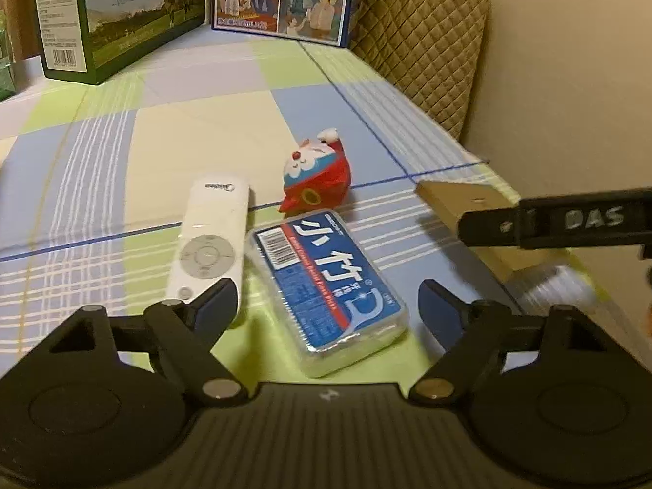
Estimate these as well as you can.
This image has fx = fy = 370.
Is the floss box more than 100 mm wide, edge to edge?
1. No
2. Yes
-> 1
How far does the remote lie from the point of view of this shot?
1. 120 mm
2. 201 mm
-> 2
